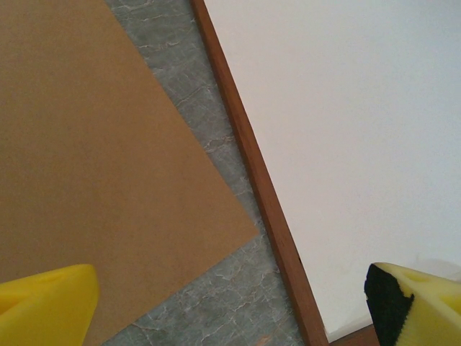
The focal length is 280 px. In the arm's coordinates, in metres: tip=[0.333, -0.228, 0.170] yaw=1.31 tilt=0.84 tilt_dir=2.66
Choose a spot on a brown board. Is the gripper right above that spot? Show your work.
Brown board: pixel (111, 187)
Going straight down, the gripper lands at: (189, 281)
Error right in the picture: about -0.071 m
Error up in the picture: about 0.077 m
Picture right, in the arm's axes = (cos(yaw), sin(yaw)) = (cos(1.31), sin(1.31)) = (0.258, 0.966)
Picture up, in the arm's axes = (-sin(yaw), cos(yaw)) = (-0.966, 0.258)
Move = error right * picture right + error up * picture up = -0.071 * (0.258, 0.966) + 0.077 * (-0.966, 0.258) = (-0.093, -0.049) m
Target = tip + move = (0.333, -0.228) + (-0.093, -0.049) = (0.240, -0.277) m
Distance to move = sqrt((-0.093)^2 + (-0.049)^2) = 0.105 m
Lined up (within 0.02 m)? 0.105 >= 0.02, so no
